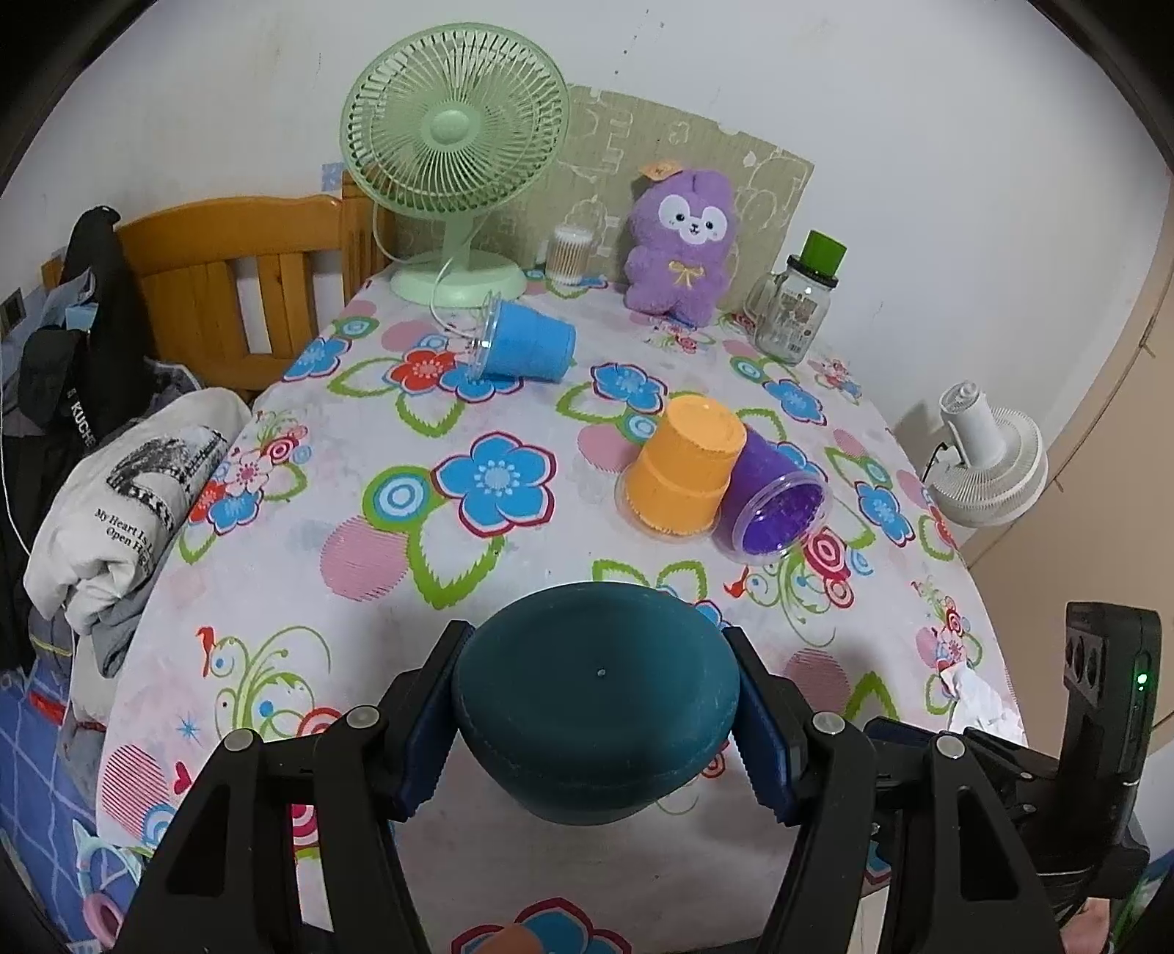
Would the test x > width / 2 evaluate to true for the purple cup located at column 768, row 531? Yes
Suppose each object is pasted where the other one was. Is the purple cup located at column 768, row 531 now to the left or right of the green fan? Left
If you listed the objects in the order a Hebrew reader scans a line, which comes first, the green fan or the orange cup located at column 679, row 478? The orange cup
